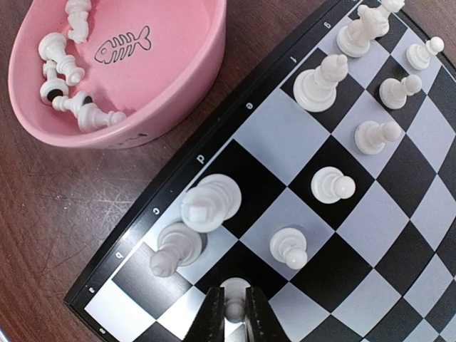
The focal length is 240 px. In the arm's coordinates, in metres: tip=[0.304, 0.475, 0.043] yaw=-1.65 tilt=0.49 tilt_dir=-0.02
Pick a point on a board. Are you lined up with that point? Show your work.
Board: pixel (375, 281)
Where the gripper would land: (235, 298)
Error right in the picture ≈ 0.072 m
Error up in the picture ≈ -0.004 m
Picture right, in the arm's axes = (cos(yaw), sin(yaw)) = (cos(-1.65), sin(-1.65)) = (-0.079, -0.997)
Picture up, in the arm's axes = (-sin(yaw), cos(yaw)) = (0.997, -0.079)
Move = error right × picture right + error up × picture up = 0.072 × (-0.079, -0.997) + (-0.004) × (0.997, -0.079) = (-0.010, -0.071) m
Goal = tip + move = (0.304, 0.475) + (-0.010, -0.071) = (0.294, 0.404) m
Distance to move = √((-0.010)² + (-0.071)²) = 0.072 m
Lined up (within 0.02 m)? 0.072 ≥ 0.02, so no
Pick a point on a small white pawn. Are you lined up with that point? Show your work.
Small white pawn: pixel (53, 45)
Where the gripper would land: (235, 298)
Error right in the picture ≈ -0.107 m
Error up in the picture ≈ 0.130 m
Picture right, in the arm's axes = (cos(yaw), sin(yaw)) = (cos(-1.65), sin(-1.65)) = (-0.079, -0.997)
Picture up, in the arm's axes = (-sin(yaw), cos(yaw)) = (0.997, -0.079)
Move = error right × picture right + error up × picture up = -0.107 × (-0.079, -0.997) + 0.130 × (0.997, -0.079) = (0.138, 0.096) m
Goal = tip + move = (0.304, 0.475) + (0.138, 0.096) = (0.442, 0.571) m
Distance to move = √(0.138² + 0.096²) = 0.168 m
Lined up (within 0.02 m)? 0.168 ≥ 0.02, so no
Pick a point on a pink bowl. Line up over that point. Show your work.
Pink bowl: pixel (159, 83)
Where the gripper would land: (235, 298)
Error right in the picture ≈ -0.037 m
Error up in the picture ≈ 0.099 m
Picture right, in the arm's axes = (cos(yaw), sin(yaw)) = (cos(-1.65), sin(-1.65)) = (-0.079, -0.997)
Picture up, in the arm's axes = (-sin(yaw), cos(yaw)) = (0.997, -0.079)
Move = error right × picture right + error up × picture up = -0.037 × (-0.079, -0.997) + 0.099 × (0.997, -0.079) = (0.102, 0.029) m
Goal = tip + move = (0.304, 0.475) + (0.102, 0.029) = (0.406, 0.504) m
Distance to move = √(0.102² + 0.029²) = 0.106 m
Lined up already (within 0.02 m)? 0.106 ≥ 0.02, so no
